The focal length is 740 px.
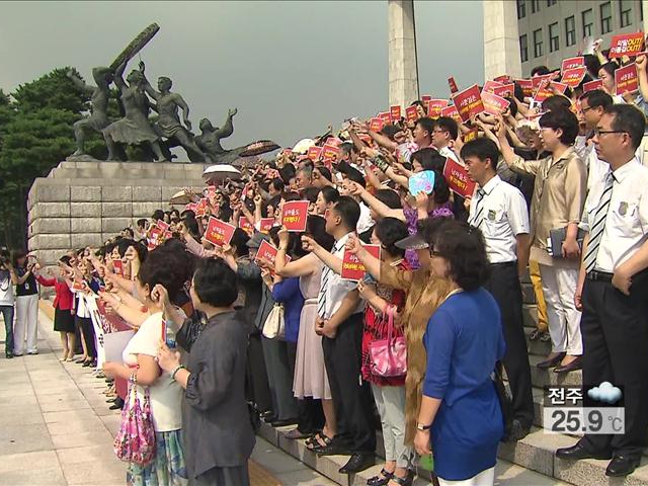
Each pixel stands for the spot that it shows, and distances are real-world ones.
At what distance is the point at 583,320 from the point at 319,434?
7.70 ft

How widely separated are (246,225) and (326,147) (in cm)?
319

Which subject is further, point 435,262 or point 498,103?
point 498,103

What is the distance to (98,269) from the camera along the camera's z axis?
274 inches

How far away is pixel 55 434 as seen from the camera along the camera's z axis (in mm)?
7176

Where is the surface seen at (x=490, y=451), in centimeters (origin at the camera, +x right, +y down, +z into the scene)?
(71, 89, 315)

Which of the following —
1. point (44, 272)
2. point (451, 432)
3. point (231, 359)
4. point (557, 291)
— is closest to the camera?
point (451, 432)

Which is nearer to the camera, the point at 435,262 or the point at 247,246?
the point at 435,262

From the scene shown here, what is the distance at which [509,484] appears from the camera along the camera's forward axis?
13.8 ft

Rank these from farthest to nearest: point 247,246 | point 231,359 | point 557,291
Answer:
point 247,246 → point 557,291 → point 231,359

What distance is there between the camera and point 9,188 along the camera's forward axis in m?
48.3

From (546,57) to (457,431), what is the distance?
158ft

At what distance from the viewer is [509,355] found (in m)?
4.52

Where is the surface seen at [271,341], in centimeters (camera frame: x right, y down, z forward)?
(-42, 80, 602)

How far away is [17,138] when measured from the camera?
143 ft

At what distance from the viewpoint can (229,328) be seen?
145 inches

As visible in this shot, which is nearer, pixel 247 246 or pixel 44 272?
pixel 247 246

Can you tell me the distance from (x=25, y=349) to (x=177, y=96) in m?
13.2

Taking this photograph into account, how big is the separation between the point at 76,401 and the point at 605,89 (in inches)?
270

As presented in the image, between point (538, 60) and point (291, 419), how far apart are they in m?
47.3

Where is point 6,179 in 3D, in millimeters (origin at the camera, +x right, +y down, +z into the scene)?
(-20241, -4037, 47548)

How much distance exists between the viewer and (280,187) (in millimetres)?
9133

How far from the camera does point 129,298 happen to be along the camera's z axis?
4.59 metres
